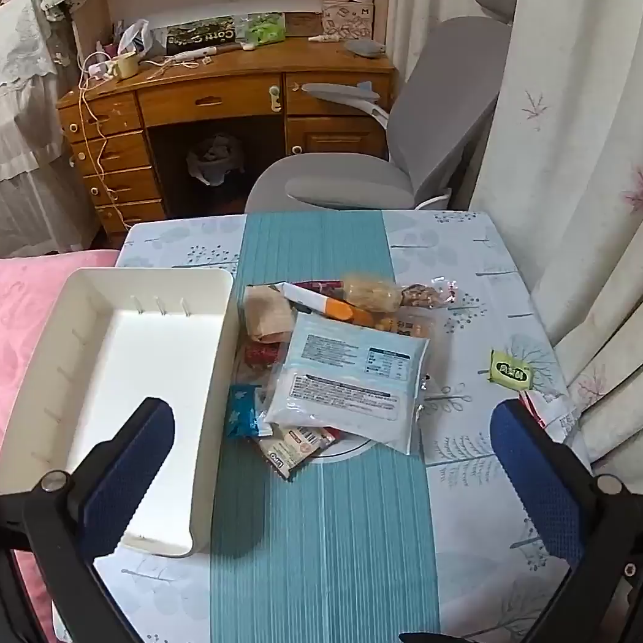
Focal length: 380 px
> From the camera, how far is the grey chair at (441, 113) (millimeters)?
~691 mm.
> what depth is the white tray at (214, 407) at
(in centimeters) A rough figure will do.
~35 cm.
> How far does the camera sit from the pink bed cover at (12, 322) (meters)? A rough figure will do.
~0.61 m.
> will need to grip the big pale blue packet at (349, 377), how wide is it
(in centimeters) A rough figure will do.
~14 cm.
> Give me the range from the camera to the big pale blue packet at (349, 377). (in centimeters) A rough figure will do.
~37 cm.
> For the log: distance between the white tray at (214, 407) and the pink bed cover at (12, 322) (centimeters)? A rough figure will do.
~64 cm.
